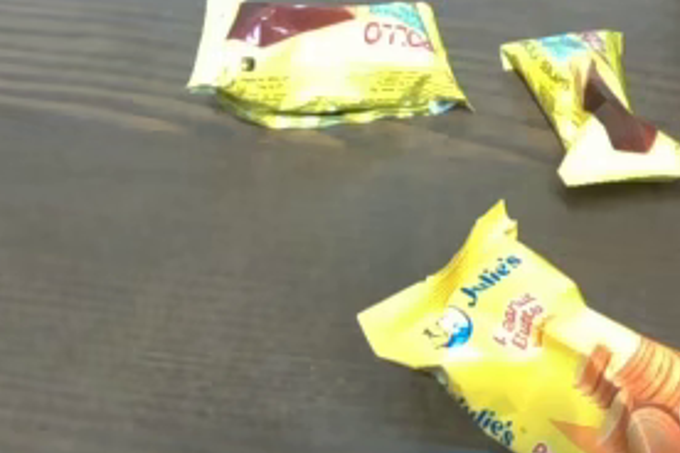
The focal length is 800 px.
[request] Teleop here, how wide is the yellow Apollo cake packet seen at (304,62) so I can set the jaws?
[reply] 4.6 cm
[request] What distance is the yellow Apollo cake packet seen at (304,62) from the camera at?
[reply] 29.9 cm
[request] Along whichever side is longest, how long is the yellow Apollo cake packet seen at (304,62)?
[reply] 9.5 cm
